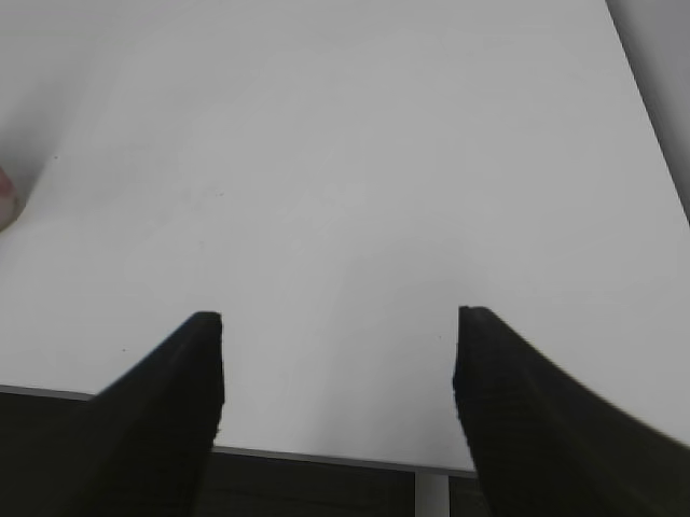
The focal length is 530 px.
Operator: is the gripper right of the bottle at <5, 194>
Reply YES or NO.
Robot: YES
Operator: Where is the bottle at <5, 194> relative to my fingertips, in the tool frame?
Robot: left: 26.1 cm, down: 7.0 cm, forward: 30.7 cm
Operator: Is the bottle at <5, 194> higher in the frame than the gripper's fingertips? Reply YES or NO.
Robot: YES
